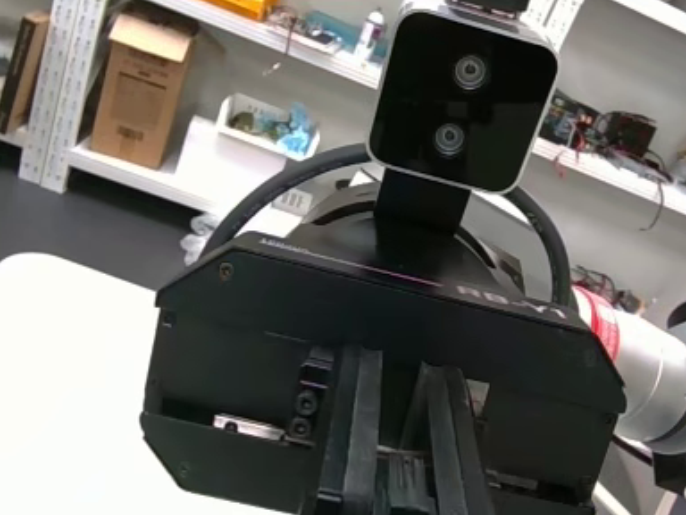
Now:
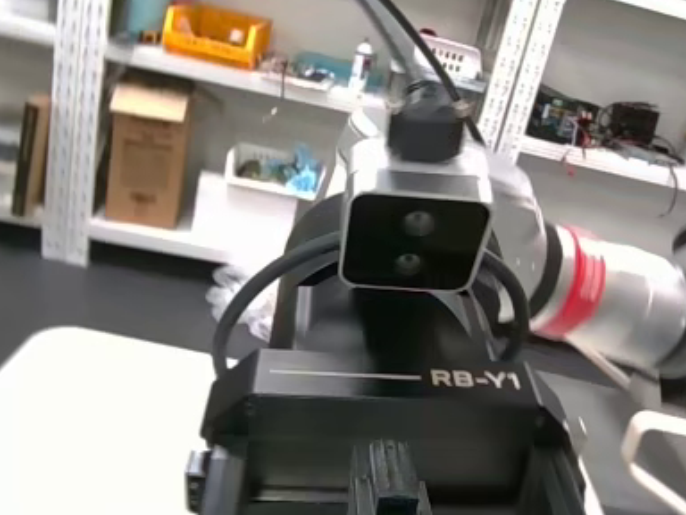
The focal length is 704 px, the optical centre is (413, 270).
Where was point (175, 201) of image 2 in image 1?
[163, 141]
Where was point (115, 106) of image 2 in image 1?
[114, 35]
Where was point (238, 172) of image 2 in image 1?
[230, 122]
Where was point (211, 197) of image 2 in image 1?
[200, 143]
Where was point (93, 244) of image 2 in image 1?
[73, 172]
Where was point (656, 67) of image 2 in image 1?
[661, 81]
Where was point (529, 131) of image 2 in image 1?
hidden
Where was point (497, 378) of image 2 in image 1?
moved
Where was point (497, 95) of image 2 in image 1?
hidden
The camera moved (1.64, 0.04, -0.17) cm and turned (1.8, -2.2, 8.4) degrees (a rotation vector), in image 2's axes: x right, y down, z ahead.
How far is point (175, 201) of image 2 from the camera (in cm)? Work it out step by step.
Match in image 1: (163, 141)
Lens distortion: small
Without the rotation = (163, 141) rotated by (-1.8, 2.2, -8.4) degrees = (180, 200)
Parallax in x = 180 - 175 = 5 px, too small to triangulate
Estimated depth: about 247.4 cm
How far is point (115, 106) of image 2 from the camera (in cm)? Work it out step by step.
Match in image 1: (114, 35)
Lens distortion: small
Without the rotation = (114, 35) rotated by (-1.8, 2.2, -8.4) degrees = (119, 106)
Parallax in x = 119 - 115 = 4 px, too small to triangulate
Estimated depth: about 230.2 cm
